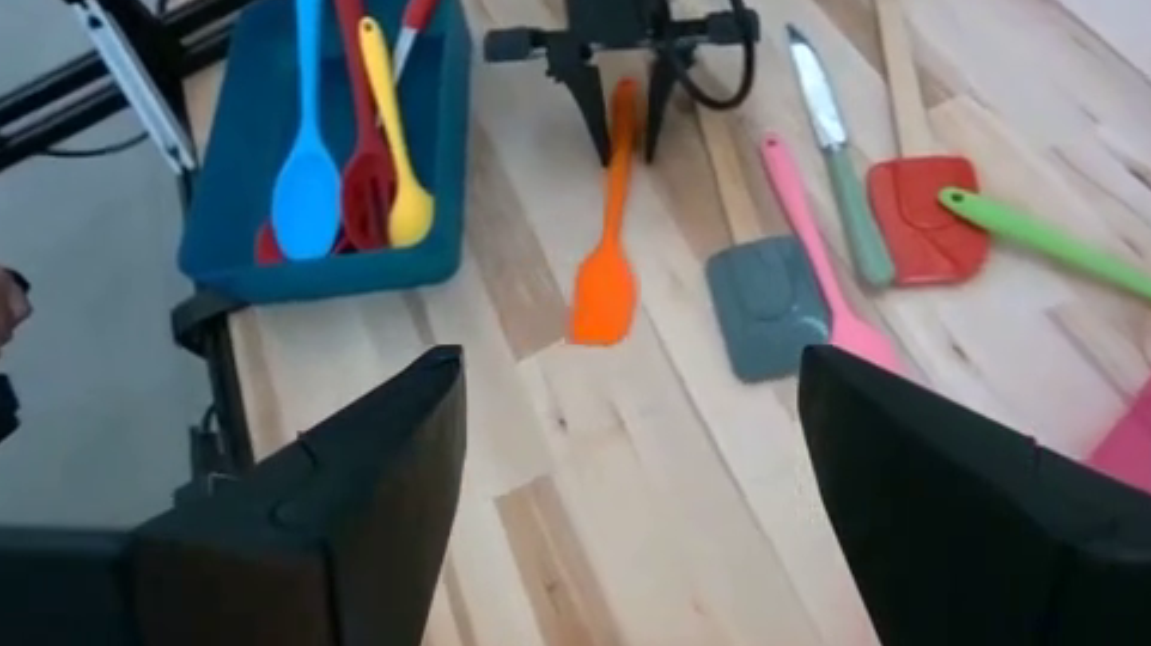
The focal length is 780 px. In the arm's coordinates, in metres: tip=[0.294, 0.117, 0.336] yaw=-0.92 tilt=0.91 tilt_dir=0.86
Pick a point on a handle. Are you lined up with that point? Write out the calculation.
Handle: at (865, 240)
Going straight down, the gripper lands at: (755, 600)
Gap right in the image: about 0.089 m
Gap up in the image: about 0.198 m
Image right, in the arm's axes = (cos(yaw), sin(yaw)) = (cos(-0.92), sin(-0.92)) = (0.606, -0.796)
Image up, in the arm's axes = (-sin(yaw), cos(yaw)) = (0.796, 0.606)
Move = gap right * image right + gap up * image up = 0.089 * (0.606, -0.796) + 0.198 * (0.796, 0.606) = (0.212, 0.049) m
Goal = tip + move = (0.294, 0.117) + (0.212, 0.049) = (0.506, 0.166) m
Distance to move = sqrt(0.212^2 + 0.049^2) = 0.218 m
Lined up (within 0.02 m)? 0.218 >= 0.02, so no
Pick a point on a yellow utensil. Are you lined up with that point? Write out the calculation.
Yellow utensil: at (412, 211)
Going straight down, the gripper lands at: (755, 600)
Gap right in the image: about -0.205 m
Gap up in the image: about 0.249 m
Image right, in the arm's axes = (cos(yaw), sin(yaw)) = (cos(-0.92), sin(-0.92)) = (0.606, -0.796)
Image up, in the arm's axes = (-sin(yaw), cos(yaw)) = (0.796, 0.606)
Move = gap right * image right + gap up * image up = -0.205 * (0.606, -0.796) + 0.249 * (0.796, 0.606) = (0.074, 0.314) m
Goal = tip + move = (0.294, 0.117) + (0.074, 0.314) = (0.368, 0.431) m
Distance to move = sqrt(0.074^2 + 0.314^2) = 0.323 m
Lined up (within 0.02 m)? 0.323 >= 0.02, so no
